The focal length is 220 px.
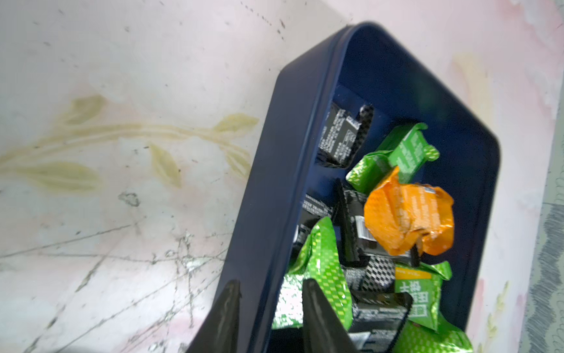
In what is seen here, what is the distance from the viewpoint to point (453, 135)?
197 millimetres

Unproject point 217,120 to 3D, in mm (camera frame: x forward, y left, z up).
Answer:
(129, 39, 32)

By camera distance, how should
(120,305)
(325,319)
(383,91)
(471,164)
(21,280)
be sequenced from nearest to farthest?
(325,319) → (21,280) → (120,305) → (383,91) → (471,164)

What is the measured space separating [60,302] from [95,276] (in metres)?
0.02

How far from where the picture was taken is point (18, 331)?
9.4 cm

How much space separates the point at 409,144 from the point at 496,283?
0.35 meters

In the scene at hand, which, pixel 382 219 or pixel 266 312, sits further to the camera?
pixel 382 219

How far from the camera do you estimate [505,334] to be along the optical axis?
410mm

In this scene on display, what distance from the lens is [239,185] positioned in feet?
0.46

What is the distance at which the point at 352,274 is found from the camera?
0.17m

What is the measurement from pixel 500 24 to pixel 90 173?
1.544 feet

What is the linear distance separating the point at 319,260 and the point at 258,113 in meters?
0.10

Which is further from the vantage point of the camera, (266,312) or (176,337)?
(176,337)

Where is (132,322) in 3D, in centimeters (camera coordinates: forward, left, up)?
(11.7, 8.2, -7.4)

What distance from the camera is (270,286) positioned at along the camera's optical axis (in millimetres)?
91

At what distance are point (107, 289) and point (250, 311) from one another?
7.7 centimetres

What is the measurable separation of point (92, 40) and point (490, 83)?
0.42 m

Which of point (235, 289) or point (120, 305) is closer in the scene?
point (235, 289)

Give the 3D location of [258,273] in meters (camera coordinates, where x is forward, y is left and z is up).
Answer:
(0.100, 0.011, -0.041)

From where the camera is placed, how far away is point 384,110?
0.19 metres

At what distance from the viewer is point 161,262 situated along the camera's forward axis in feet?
0.40

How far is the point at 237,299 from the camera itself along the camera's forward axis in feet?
0.29

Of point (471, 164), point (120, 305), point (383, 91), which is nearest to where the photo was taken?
point (120, 305)
